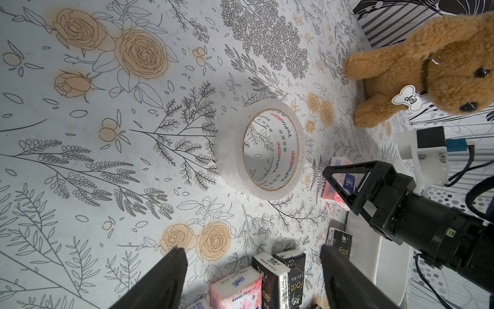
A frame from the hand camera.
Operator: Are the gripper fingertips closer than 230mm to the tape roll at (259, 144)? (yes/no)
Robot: Yes.
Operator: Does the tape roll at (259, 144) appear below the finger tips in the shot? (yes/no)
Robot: No.
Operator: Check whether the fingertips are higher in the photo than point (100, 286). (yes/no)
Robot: Yes.
